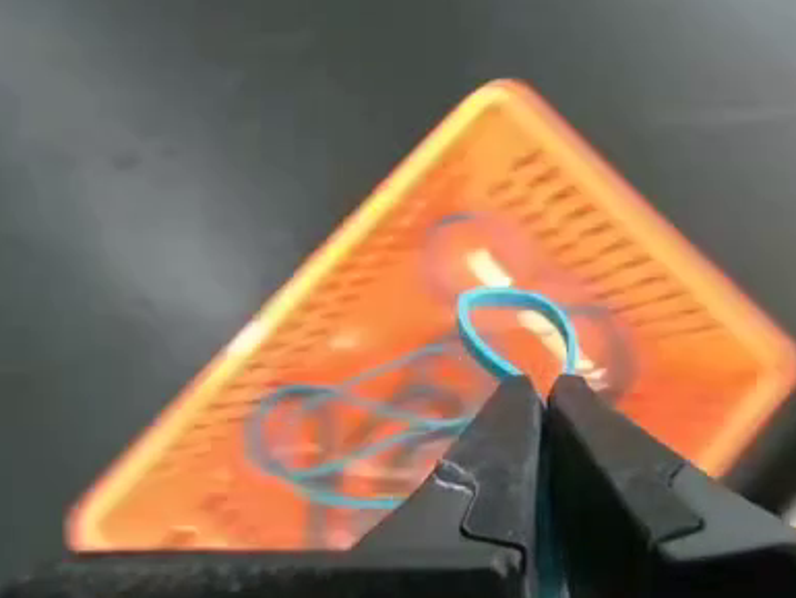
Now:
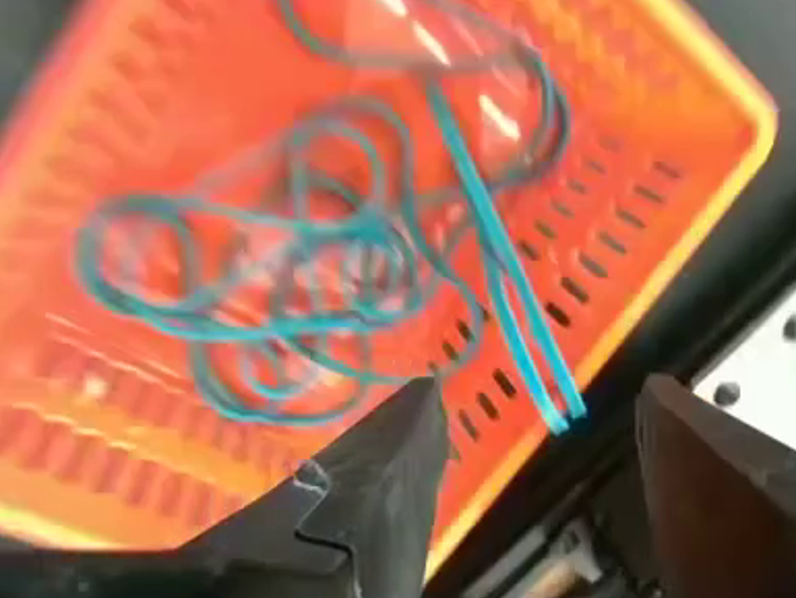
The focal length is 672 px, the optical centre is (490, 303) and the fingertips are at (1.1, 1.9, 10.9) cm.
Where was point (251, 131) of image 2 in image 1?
[390, 350]
